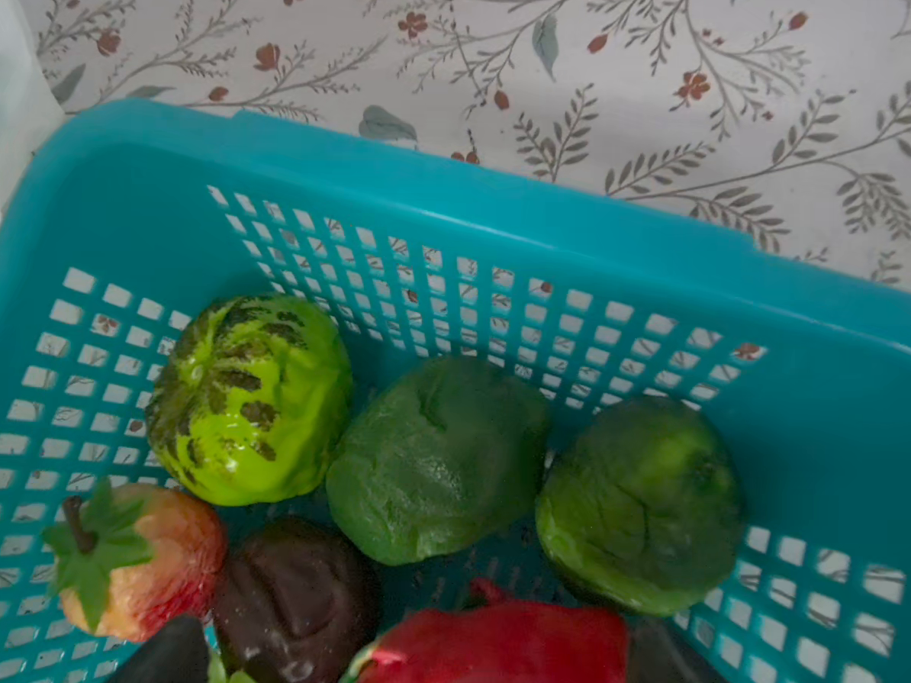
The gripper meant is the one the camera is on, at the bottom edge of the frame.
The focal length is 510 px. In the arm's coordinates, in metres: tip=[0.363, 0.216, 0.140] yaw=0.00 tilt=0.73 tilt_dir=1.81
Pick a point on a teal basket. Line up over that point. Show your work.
Teal basket: pixel (873, 626)
Going straight down, the gripper lands at: (482, 566)
Offset right in the picture ≈ 0.097 m
Offset up in the picture ≈ 0.000 m
Picture right, in the arm's axes = (cos(yaw), sin(yaw)) = (cos(0.00), sin(0.00)) = (1.000, 0.000)
Picture up, in the arm's axes = (-sin(yaw), cos(yaw)) = (0.000, 1.000)
Move = offset right * picture right + offset up * picture up = 0.097 * (1.000, 0.000) + 0.000 * (0.000, 1.000) = (0.097, 0.000) m
Goal = tip + move = (0.363, 0.216) + (0.097, 0.000) = (0.460, 0.216) m
Length of the move = sqrt(0.097^2 + 0.000^2) = 0.097 m
Lined up already (within 0.02 m)? 0.097 >= 0.02, so no
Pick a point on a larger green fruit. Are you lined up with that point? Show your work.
Larger green fruit: pixel (248, 410)
Going straight down, the gripper lands at: (482, 566)
Offset right in the picture ≈ -0.066 m
Offset up in the picture ≈ 0.051 m
Picture right, in the arm's axes = (cos(yaw), sin(yaw)) = (cos(0.00), sin(0.00)) = (1.000, 0.000)
Picture up, in the arm's axes = (-sin(yaw), cos(yaw)) = (0.000, 1.000)
Move = offset right * picture right + offset up * picture up = -0.066 * (1.000, 0.000) + 0.051 * (0.000, 1.000) = (-0.066, 0.051) m
Goal = tip + move = (0.363, 0.216) + (-0.066, 0.051) = (0.297, 0.267) m
Length of the move = sqrt((-0.066)^2 + 0.051^2) = 0.083 m
Lined up (within 0.02 m)? 0.083 >= 0.02, so no
